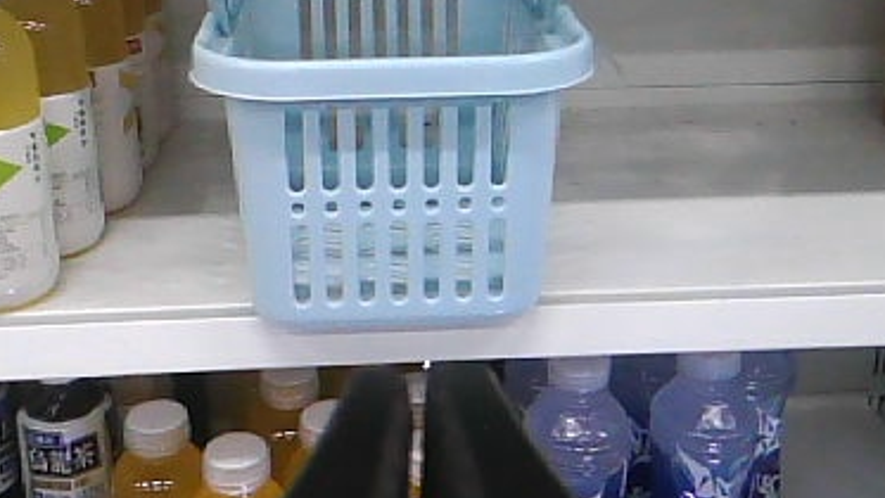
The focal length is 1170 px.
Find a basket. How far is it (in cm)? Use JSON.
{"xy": [390, 84], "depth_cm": 54.1}
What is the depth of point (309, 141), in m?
0.558
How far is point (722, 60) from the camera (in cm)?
96.4
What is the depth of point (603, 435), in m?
0.756
